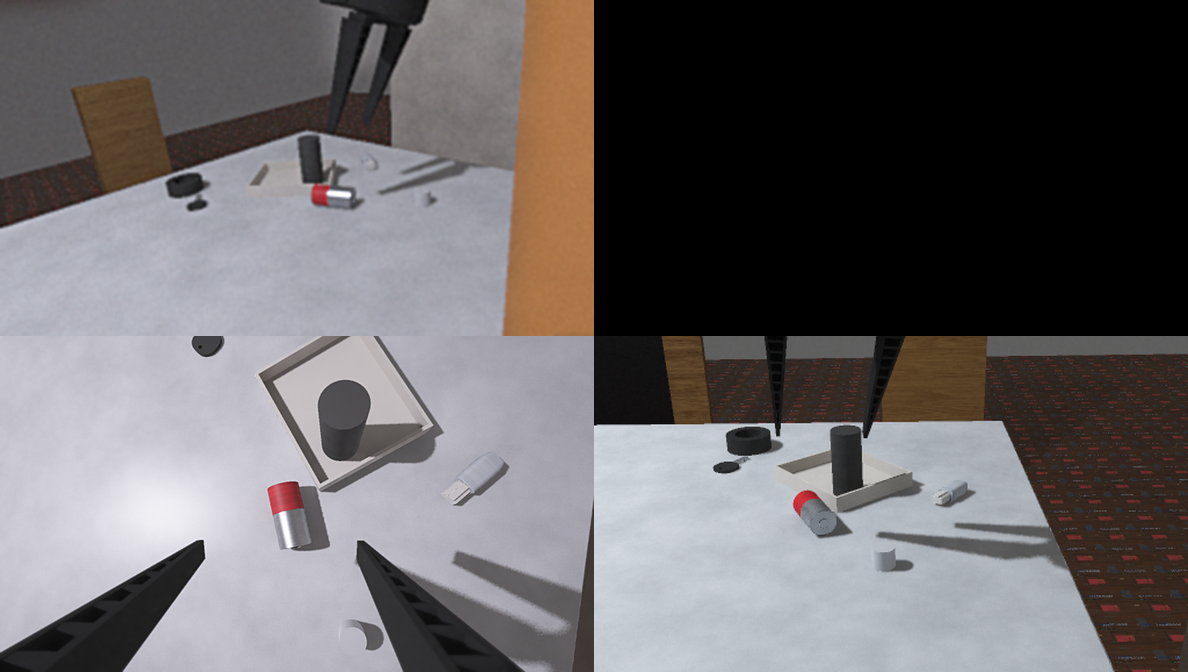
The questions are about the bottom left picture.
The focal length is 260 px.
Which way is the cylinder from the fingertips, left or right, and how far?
Roughly 3.4 cm right for the cylinder.
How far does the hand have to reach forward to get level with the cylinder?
4.7 cm forward.
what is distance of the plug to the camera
About 19.7 cm from the camera.
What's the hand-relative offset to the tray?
Roughly 3.0 cm right, 11.4 cm up and 13.7 cm forward.
